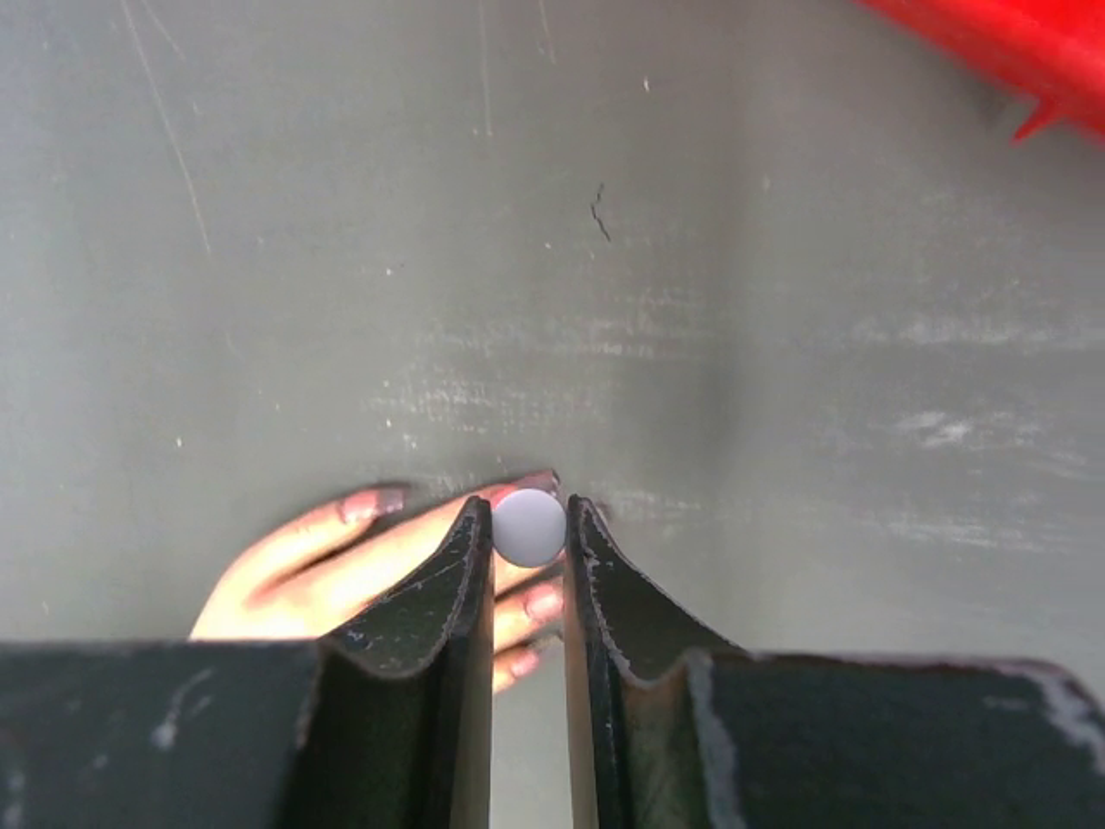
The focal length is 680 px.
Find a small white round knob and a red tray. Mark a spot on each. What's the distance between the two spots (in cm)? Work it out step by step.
Small white round knob: pixel (527, 518), depth ≈ 13.3 cm
Red tray: pixel (1041, 47), depth ≈ 12.5 cm
Gap across the image ≈ 13.1 cm
Depth gap = 13.3 − 12.5 = 0.8 cm
Straight-line distance = √(gap across the image² + depth gap²) = √(13.1² + 0.8²) = 13.1 cm
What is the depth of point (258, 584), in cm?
24.6
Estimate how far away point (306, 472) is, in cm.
25.9
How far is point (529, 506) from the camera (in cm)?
13.4
